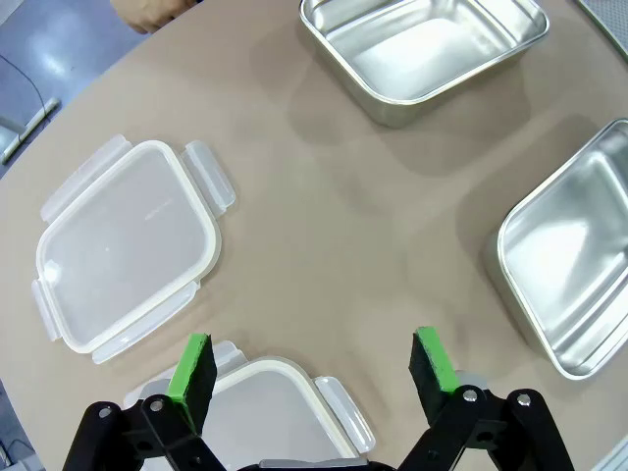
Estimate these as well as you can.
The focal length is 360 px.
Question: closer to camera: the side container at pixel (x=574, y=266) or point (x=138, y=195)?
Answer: side container at pixel (x=574, y=266)

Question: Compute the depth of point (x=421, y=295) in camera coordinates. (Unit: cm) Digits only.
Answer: 24

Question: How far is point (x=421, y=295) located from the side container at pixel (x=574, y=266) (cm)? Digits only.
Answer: 13

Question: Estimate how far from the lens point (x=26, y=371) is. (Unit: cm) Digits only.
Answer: 27

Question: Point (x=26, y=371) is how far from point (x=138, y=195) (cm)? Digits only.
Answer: 24

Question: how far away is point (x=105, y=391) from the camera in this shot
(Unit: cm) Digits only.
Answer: 26

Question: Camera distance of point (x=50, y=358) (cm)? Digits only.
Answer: 27

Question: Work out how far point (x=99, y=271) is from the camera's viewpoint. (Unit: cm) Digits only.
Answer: 27

